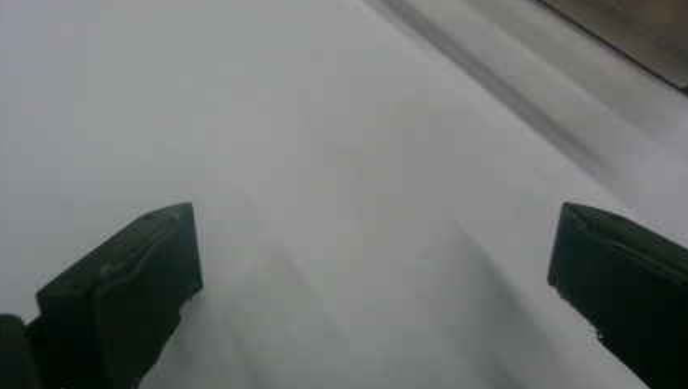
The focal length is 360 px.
> How far away does the surface at 421,89 sit from the point where this was shot?
(A) 15.4 cm
(B) 23.8 cm
A
> How much distance separates the camera from the surface at 547,86?
(A) 1.9 cm
(B) 3.8 cm
(C) 7.7 cm
(D) 15.8 cm
D
> Give me the direct distance from the surface at 117,54 to the surface at 547,86.
(A) 19.0 cm
(B) 29.2 cm
(C) 12.3 cm
A
